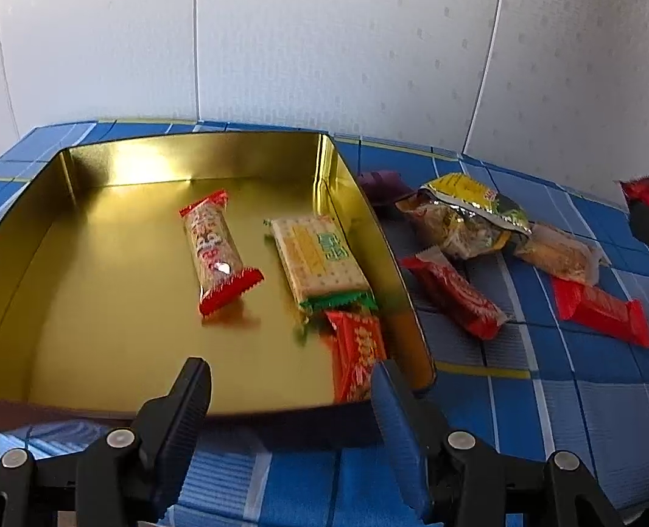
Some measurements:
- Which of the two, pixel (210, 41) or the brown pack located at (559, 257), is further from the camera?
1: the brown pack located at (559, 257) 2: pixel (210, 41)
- 2
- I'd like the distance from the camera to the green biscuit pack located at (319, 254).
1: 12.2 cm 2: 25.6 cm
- 2
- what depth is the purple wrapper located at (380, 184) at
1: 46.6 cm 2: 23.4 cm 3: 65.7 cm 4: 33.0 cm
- 4
